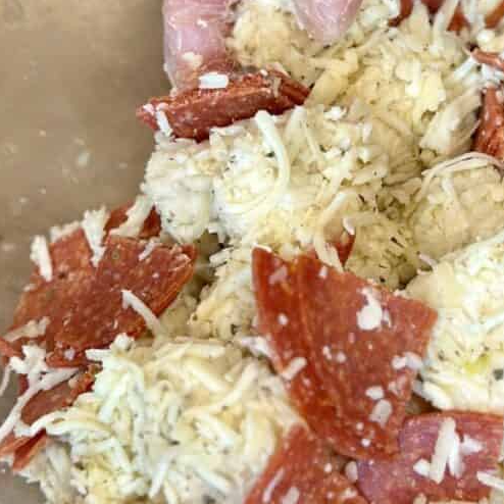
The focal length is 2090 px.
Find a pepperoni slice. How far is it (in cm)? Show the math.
Location: (341, 349)
Edges: (261, 249), (397, 450)
Apparent size = sqrt((397 - 261)^2 + (450 - 249)^2) = 243 px
True size: about 6.0 cm
Depth = focal length * true size / apparent size = 2090 * 6.0 / 243 = 51.6 cm
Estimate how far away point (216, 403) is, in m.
0.506
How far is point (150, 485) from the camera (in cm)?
51.8
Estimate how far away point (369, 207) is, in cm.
56.9
